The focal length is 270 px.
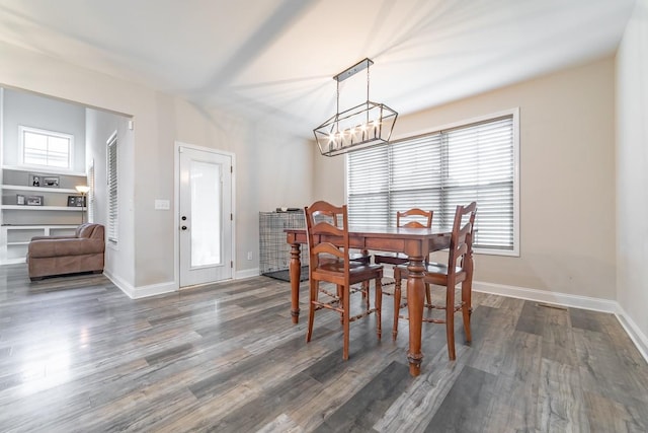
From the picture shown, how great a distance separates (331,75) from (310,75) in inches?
9.4

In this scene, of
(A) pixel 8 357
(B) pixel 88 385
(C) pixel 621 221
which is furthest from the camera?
(C) pixel 621 221

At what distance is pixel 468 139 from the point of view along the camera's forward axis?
359 centimetres

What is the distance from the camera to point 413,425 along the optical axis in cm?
122

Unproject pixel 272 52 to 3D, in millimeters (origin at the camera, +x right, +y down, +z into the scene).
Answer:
(-489, -1570, 2580)

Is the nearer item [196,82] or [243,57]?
[243,57]

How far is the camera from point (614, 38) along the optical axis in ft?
7.83

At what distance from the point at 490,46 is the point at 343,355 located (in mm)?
2956

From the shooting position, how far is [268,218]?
459 centimetres

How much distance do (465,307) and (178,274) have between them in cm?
339

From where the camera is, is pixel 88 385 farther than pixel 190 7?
No

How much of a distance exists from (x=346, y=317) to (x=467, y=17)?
8.15 feet

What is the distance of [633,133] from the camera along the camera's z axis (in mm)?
2145

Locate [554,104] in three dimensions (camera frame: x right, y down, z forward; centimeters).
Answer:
(252, -122, 295)

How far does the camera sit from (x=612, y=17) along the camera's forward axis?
214 centimetres

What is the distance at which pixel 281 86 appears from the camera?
3.27 m

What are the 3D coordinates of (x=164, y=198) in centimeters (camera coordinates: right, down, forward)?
(-208, -24, 352)

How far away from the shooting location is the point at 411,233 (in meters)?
1.84

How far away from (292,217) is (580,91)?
3952 mm

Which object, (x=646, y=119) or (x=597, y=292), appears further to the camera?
(x=597, y=292)

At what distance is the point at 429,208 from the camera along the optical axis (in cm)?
395

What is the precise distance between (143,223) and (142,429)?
2706mm

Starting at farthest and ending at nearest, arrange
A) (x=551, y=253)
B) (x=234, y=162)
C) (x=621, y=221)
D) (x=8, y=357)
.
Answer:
(x=234, y=162)
(x=551, y=253)
(x=621, y=221)
(x=8, y=357)
